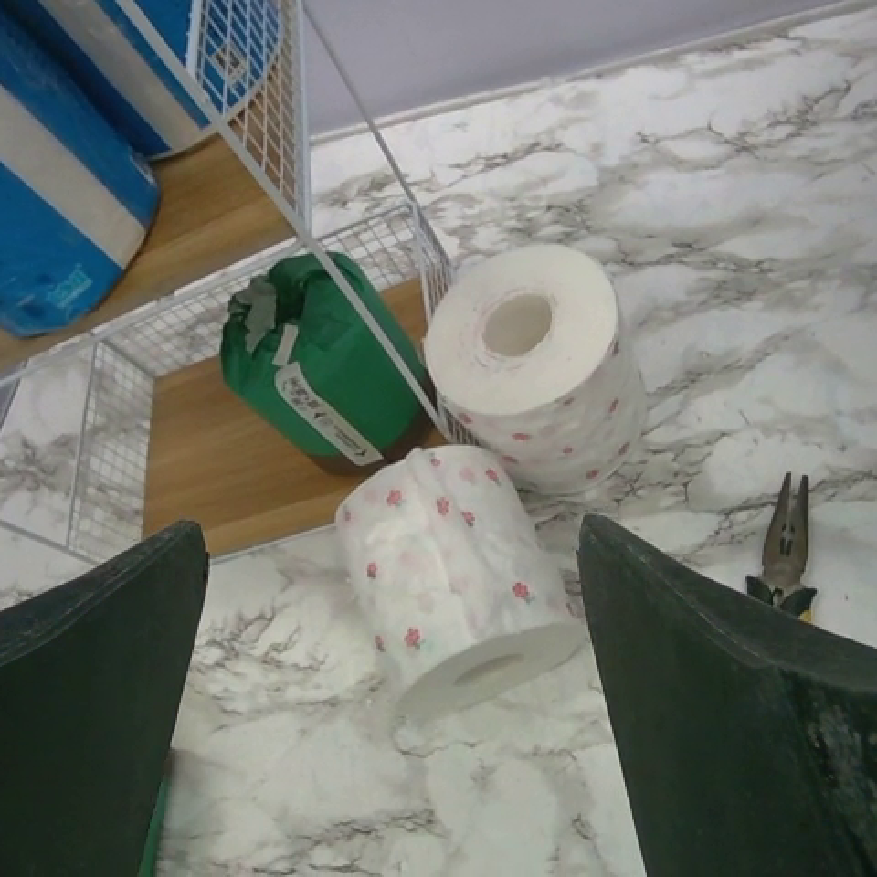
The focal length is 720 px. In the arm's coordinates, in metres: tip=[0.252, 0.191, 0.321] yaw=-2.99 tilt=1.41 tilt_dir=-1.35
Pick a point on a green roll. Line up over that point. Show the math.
Green roll: at (300, 357)
Spot straight below the gripper: (638, 729)
Offset right in the image ≈ -0.139 m
Offset up in the image ≈ 0.196 m
Image right, in the arm's axes = (cos(yaw), sin(yaw)) = (cos(-2.99), sin(-2.99)) = (-0.989, -0.151)
Image up, in the arm's axes = (-sin(yaw), cos(yaw)) = (0.151, -0.989)
Move = offset right * image right + offset up * image up = -0.139 * (-0.989, -0.151) + 0.196 * (0.151, -0.989) = (0.167, -0.173) m
New position = tip + move = (0.252, 0.191) + (0.167, -0.173) = (0.419, 0.018) m
Distance to move = sqrt(0.167^2 + (-0.173)^2) = 0.240 m
Lined up already (within 0.02 m)? 0.240 >= 0.02, so no
